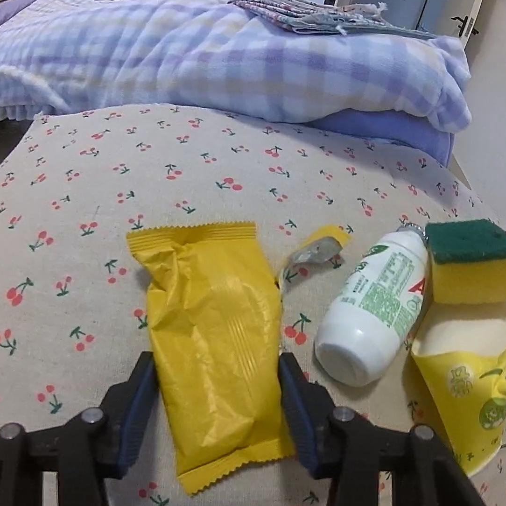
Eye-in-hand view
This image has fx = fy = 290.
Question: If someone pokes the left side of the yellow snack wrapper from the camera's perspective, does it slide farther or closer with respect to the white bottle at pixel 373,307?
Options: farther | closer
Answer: closer

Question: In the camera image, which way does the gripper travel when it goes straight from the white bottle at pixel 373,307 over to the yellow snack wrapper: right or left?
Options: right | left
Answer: left

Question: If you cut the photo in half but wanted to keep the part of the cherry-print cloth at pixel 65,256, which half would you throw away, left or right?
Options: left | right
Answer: right

